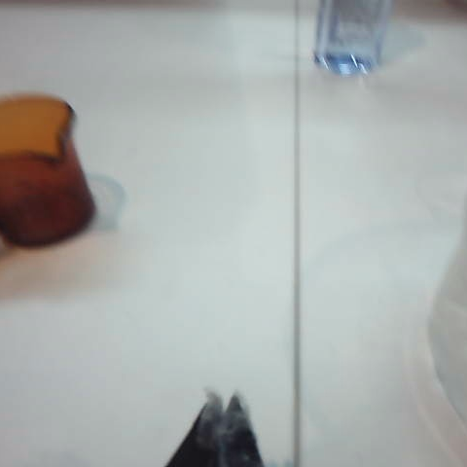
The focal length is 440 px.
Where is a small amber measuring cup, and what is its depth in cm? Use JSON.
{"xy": [18, 170], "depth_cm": 19.9}
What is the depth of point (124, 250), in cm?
23.5
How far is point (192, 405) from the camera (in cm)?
17.6
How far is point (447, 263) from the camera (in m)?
0.23
